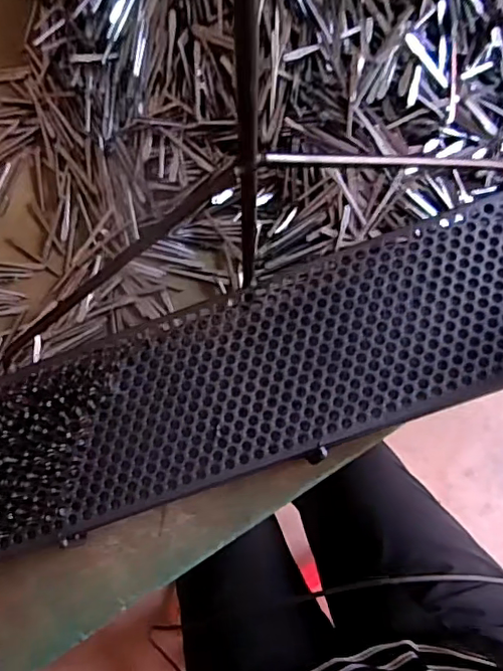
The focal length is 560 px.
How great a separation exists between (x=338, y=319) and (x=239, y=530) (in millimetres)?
197

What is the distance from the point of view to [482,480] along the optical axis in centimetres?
103.3

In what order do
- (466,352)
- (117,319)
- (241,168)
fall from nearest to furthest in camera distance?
(241,168), (466,352), (117,319)

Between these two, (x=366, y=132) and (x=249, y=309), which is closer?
(x=249, y=309)

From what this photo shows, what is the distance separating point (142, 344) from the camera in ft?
1.492

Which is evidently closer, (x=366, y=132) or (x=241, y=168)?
(x=241, y=168)

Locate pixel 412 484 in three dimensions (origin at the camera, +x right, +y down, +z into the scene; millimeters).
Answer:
(155, 151, 550)

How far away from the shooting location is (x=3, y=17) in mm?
628

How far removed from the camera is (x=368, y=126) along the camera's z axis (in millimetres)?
530

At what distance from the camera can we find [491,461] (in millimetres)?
1038

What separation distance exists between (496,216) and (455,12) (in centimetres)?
17.7

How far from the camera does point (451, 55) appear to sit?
1.765 ft

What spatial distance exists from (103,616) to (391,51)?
0.533 m

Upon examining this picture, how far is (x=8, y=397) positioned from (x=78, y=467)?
82 mm

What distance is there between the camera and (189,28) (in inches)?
22.29

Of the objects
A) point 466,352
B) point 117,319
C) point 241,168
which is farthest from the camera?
point 117,319

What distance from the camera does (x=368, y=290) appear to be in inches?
18.40

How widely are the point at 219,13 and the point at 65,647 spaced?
575 mm

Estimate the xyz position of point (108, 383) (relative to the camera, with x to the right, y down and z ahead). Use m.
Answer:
(-0.115, 0.041, 0.433)

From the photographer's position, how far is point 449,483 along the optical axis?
3.388 ft

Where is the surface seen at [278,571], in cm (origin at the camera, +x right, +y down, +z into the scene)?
(2.4, 22.3, 49.5)

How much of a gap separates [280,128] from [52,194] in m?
0.227
